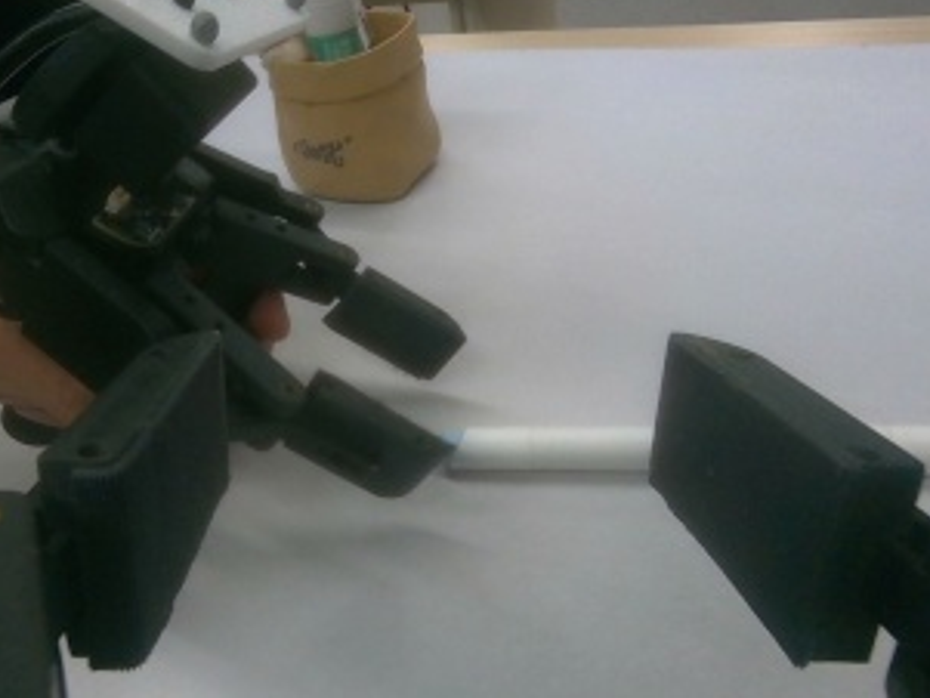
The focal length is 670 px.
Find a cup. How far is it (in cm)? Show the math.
Pixel: (356, 103)
Edge pixels: (276, 126), (427, 96)
Size in the image = sqrt((427 - 276)^2 + (126 - 96)^2) = 154 px
True size: about 7.9 cm
Depth = focal length * true size / size in the image = 670 * 7.9 / 154 = 34.4 cm
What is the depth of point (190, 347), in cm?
8.8
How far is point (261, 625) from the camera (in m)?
0.18
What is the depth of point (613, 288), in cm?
26.0
